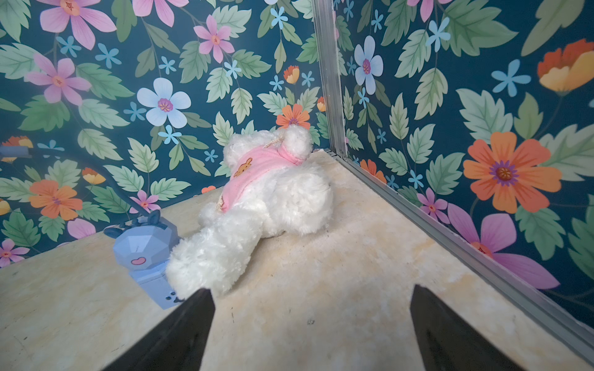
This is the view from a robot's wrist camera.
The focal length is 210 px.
**Question:** What's the distance to point (269, 22) from the camera position? I need it in cm.
**Answer:** 41.7 cm.

**Question:** I'd like the distance from the camera to point (546, 145). I need it in cm.
**Answer:** 19.0 cm.

**Question:** Depth estimate for the blue gadget near (144, 243), please. I need it in cm.
**Answer:** 21.8 cm.

**Question:** Let me know whether the white plush bear near (273, 199) is farther from the camera than 50 cm. Answer yes or no.
**Answer:** No.

**Question:** What's the camera-distance offset of point (93, 181) beyond point (171, 317)? I need it in cm.
**Answer:** 34.4 cm.

**Question:** In the actual world, the white plush bear near (273, 199) is how far from the blue gadget near (144, 243)? I need it in cm.
**Answer:** 14.5 cm.

**Question:** What's the length of the vector from point (246, 105) to point (546, 145)? I need it in cm.
**Answer:** 45.7 cm.

**Question:** Depth to point (246, 105), please. I need it in cm.
**Answer:** 45.9 cm.

